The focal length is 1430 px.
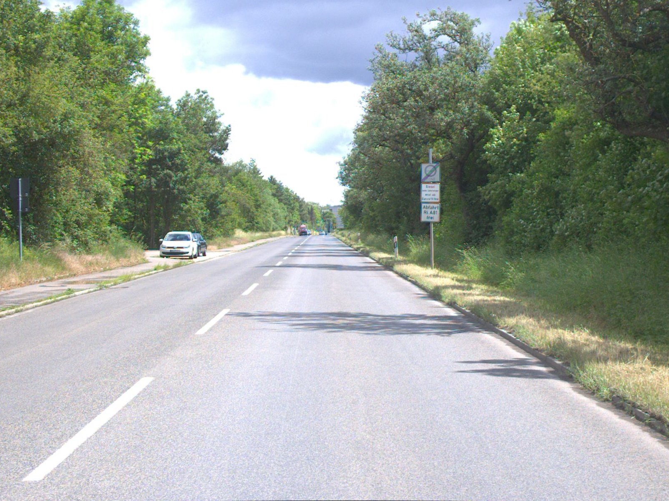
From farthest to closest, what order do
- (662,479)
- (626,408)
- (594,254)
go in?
(594,254), (626,408), (662,479)

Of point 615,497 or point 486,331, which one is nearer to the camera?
point 615,497

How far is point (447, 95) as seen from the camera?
53.3 metres

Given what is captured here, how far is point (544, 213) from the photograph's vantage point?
4348cm

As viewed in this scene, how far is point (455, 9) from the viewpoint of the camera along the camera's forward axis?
5594cm

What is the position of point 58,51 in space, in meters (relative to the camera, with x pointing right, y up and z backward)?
(-9.19, 6.59, -47.77)

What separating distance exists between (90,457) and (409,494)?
7.84 feet

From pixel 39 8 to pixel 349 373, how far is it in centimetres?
3599

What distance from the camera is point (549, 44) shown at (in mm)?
54385

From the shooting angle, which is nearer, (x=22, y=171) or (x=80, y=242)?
(x=22, y=171)

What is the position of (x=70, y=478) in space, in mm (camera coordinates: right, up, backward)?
(-1579, -1357, -8574)

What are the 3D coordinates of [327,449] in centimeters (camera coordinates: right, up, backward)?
(-5, -134, -966)

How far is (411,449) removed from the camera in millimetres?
9704

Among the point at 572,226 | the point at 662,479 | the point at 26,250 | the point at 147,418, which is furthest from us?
the point at 26,250

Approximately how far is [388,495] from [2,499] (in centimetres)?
214

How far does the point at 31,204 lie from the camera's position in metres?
45.0

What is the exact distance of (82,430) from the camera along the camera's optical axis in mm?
10752

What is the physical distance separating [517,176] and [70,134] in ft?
49.6

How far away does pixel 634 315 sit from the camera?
2208cm

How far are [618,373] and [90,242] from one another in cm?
4454

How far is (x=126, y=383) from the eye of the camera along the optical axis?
13791 mm

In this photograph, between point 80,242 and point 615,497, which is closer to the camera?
point 615,497

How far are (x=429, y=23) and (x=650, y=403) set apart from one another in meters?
45.4
